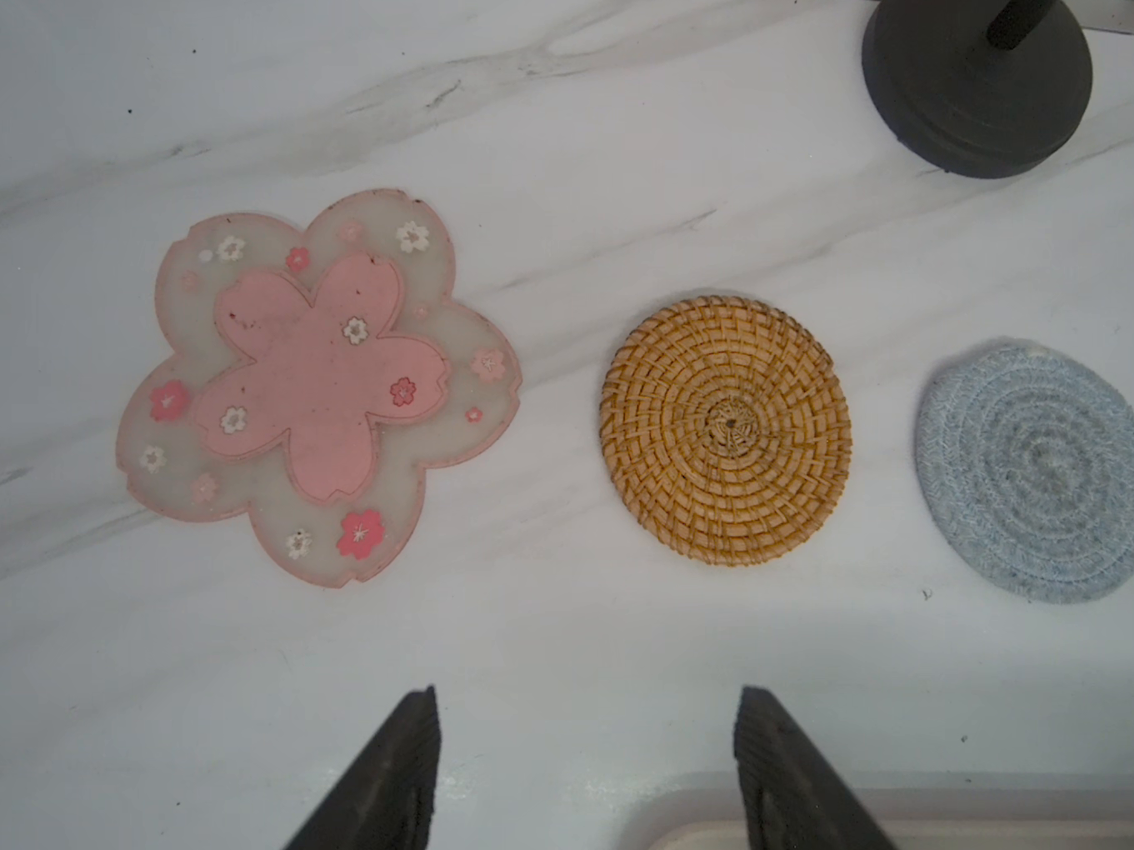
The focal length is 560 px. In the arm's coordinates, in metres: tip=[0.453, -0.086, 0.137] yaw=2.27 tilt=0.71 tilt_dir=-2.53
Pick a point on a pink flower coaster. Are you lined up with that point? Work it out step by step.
Pink flower coaster: at (334, 380)
Going straight down, the gripper lands at: (558, 630)
Offset right in the image: about -0.092 m
Offset up in the image: about 0.091 m
Image right, in the arm's axes = (cos(yaw), sin(yaw)) = (cos(2.27), sin(2.27)) = (-0.644, 0.765)
Image up, in the arm's axes = (-sin(yaw), cos(yaw)) = (-0.765, -0.644)
Move = offset right * image right + offset up * image up = -0.092 * (-0.644, 0.765) + 0.091 * (-0.765, -0.644) = (-0.010, -0.129) m
New position = tip + move = (0.453, -0.086) + (-0.010, -0.129) = (0.443, -0.215) m
Distance to move = sqrt((-0.010)^2 + (-0.129)^2) = 0.129 m
Lined up (within 0.02 m)? 0.129 >= 0.02, so no
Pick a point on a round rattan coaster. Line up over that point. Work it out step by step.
Round rattan coaster: at (723, 411)
Going straight down, the gripper lands at: (558, 630)
Offset right in the image: about 0.068 m
Offset up in the image: about 0.081 m
Image right, in the arm's axes = (cos(yaw), sin(yaw)) = (cos(2.27), sin(2.27)) = (-0.644, 0.765)
Image up, in the arm's axes = (-sin(yaw), cos(yaw)) = (-0.765, -0.644)
Move = offset right * image right + offset up * image up = 0.068 * (-0.644, 0.765) + 0.081 * (-0.765, -0.644) = (-0.106, 0.000) m
New position = tip + move = (0.453, -0.086) + (-0.106, 0.000) = (0.347, -0.086) m
Distance to move = sqrt((-0.106)^2 + 0.000^2) = 0.106 m
Lined up already (within 0.02 m)? 0.106 >= 0.02, so no
